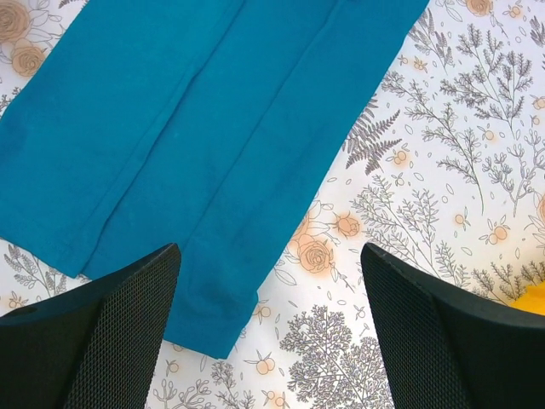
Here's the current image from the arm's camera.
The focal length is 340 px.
Is the gripper going to be short of the floral cloth @ [443, 144] even after moving 10 in in the direction it points?
=> Nope.
Left or right of the gripper: the teal shirt @ [203, 128]?
=> Left.
Along the viewing direction, how far away is the teal shirt @ [203, 128]?
=> 11.3 in.
Looking at the image, how far left or right of the fingertips is the floral cloth @ [443, 144]?
=> 6.3 in right.
